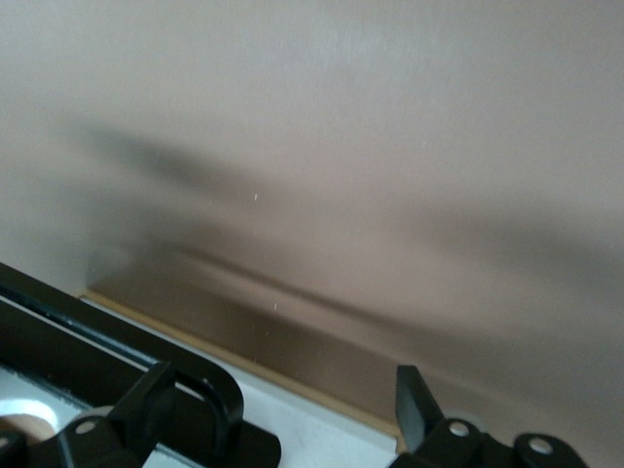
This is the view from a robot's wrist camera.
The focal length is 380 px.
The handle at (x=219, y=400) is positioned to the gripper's left.
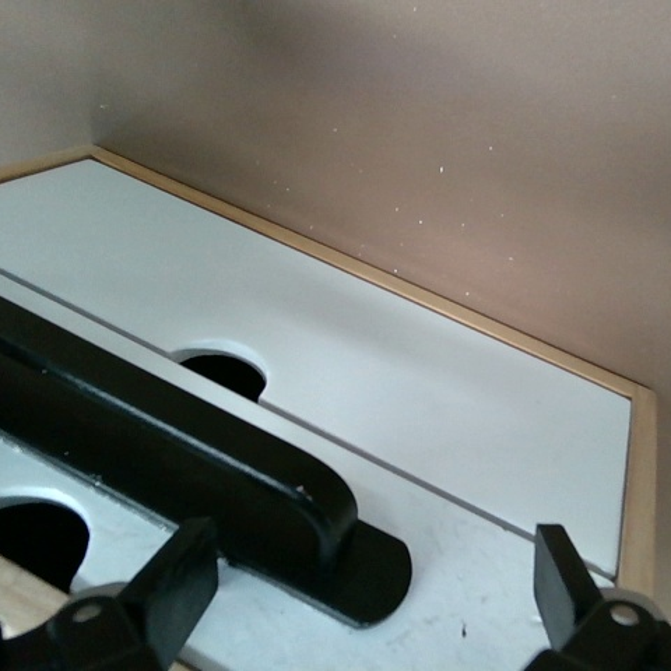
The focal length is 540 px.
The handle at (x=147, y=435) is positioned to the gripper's left.
